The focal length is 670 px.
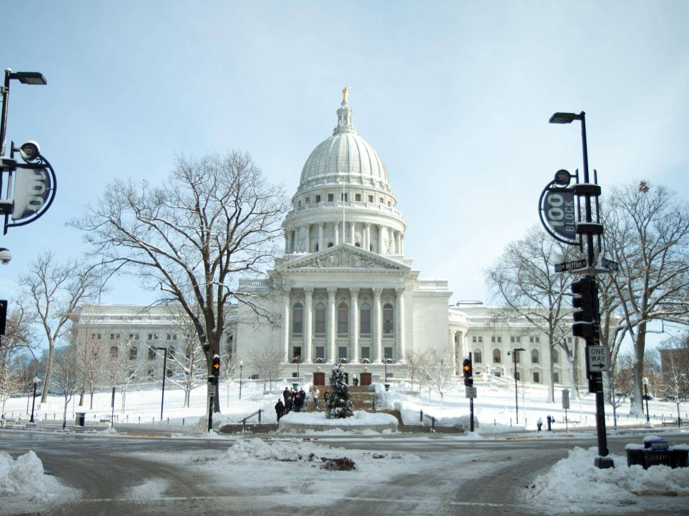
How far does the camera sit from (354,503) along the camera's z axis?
10939 millimetres

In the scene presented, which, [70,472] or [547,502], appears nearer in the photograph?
[547,502]

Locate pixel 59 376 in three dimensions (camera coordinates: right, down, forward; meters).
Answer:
(-31.39, 13.03, 73.21)

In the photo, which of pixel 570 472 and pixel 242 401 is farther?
pixel 242 401

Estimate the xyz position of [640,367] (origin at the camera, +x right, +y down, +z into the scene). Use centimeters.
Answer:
(1844, 679, 4160)

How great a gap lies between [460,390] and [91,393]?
3449 centimetres

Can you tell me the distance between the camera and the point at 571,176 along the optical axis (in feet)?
52.4

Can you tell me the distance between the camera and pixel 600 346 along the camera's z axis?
14595 mm

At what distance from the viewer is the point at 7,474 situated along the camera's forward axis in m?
11.9

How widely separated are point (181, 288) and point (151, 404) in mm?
24020

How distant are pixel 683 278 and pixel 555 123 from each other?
2863cm

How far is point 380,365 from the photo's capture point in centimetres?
7872

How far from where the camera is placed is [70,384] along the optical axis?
6135 centimetres

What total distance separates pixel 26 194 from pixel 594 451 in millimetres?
14001

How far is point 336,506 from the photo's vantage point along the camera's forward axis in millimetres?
10632

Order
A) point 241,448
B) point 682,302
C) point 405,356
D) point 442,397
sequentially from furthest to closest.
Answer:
point 405,356, point 442,397, point 682,302, point 241,448

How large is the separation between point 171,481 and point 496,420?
97.1 ft

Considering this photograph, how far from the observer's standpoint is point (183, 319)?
2286 inches

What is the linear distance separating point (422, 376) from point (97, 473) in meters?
48.4

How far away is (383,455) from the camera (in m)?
17.6

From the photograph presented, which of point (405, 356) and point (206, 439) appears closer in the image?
point (206, 439)

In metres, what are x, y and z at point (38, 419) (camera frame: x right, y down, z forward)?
(-19.72, 10.41, 42.77)

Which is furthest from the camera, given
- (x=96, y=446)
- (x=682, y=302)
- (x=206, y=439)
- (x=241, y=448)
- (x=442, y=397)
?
(x=442, y=397)
